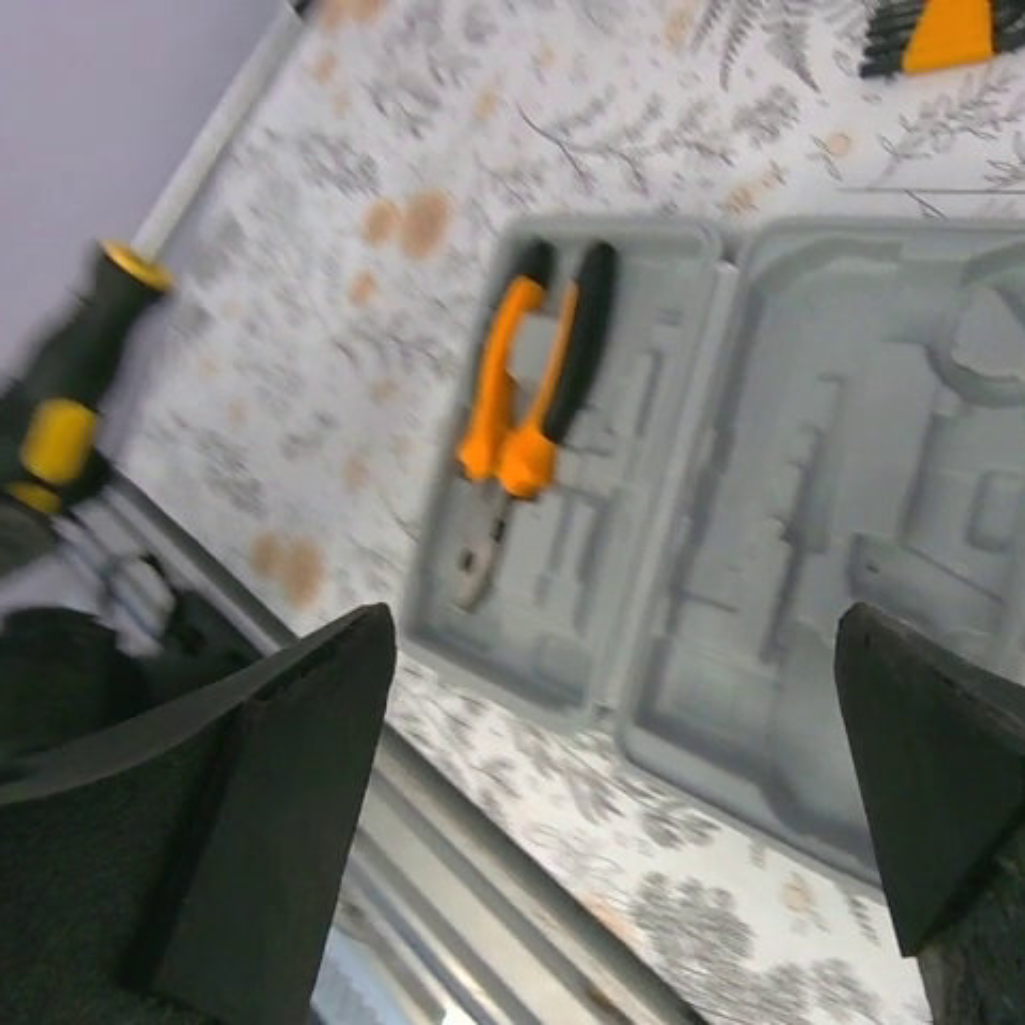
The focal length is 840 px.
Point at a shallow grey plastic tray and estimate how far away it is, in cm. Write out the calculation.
Position in the image: (829, 421)
Opposite edges: (688, 792), (852, 221)
Size in pixels = √((852 − 688)² + (792 − 221)²) = 594 px
True size ≈ 20.3 cm
Depth = focal length × true size / size in pixels = 840 × 20.3 / 594 = 28.7 cm
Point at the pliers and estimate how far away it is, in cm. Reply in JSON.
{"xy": [511, 460], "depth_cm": 34.5}
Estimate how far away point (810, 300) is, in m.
0.301
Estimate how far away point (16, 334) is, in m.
0.581
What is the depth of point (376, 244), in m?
0.465
